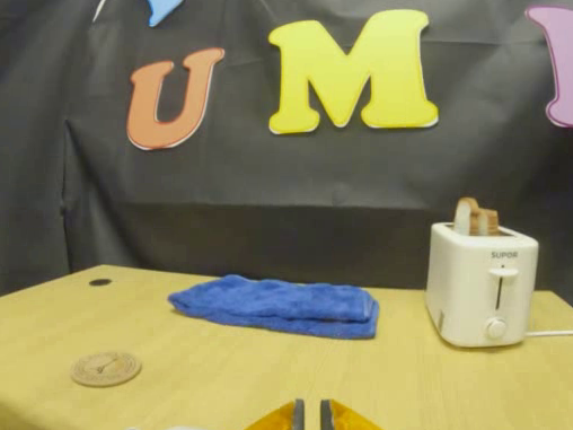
Can you measure the white toaster near <483, 281> to the point at <438, 402> (centimetres)? A rough figure will do.
18 cm
Depth order question: does the wooden table near <552, 417> come after the white toaster near <483, 281> going away from the camera? Return a boolean.
False
What's the depth to the folded blue cloth near <275, 306> (centimetres)? A rough figure will do.
55 cm
